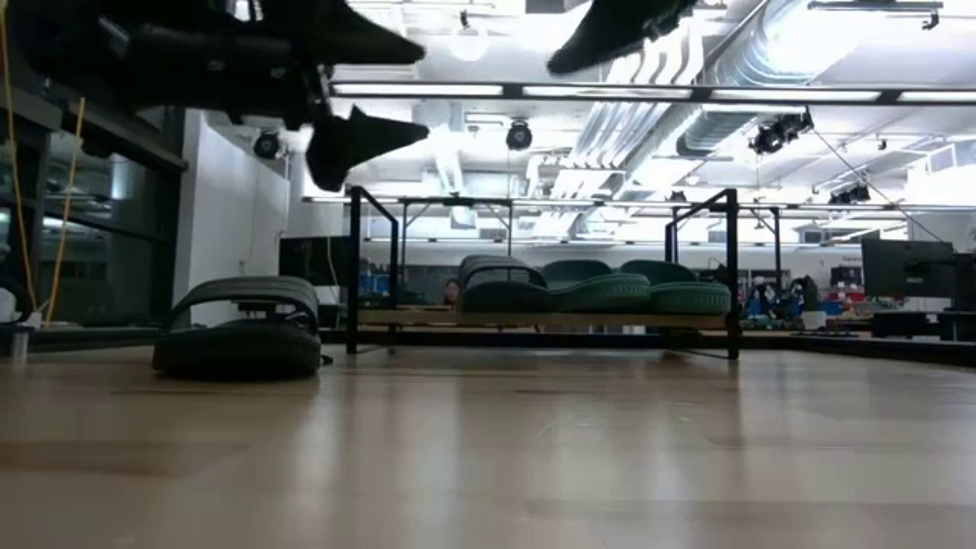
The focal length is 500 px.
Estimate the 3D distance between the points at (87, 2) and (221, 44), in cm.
8.9
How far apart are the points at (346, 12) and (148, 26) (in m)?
0.14
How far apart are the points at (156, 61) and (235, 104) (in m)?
0.05
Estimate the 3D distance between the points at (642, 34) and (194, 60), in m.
0.31
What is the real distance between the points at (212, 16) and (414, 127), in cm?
16.7
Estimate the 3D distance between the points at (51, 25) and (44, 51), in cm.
1.8
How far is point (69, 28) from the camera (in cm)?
33.4
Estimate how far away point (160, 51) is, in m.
0.34
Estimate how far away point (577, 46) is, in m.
0.38
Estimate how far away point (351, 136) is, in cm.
40.8
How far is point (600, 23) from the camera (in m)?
0.37
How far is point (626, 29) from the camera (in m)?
0.36
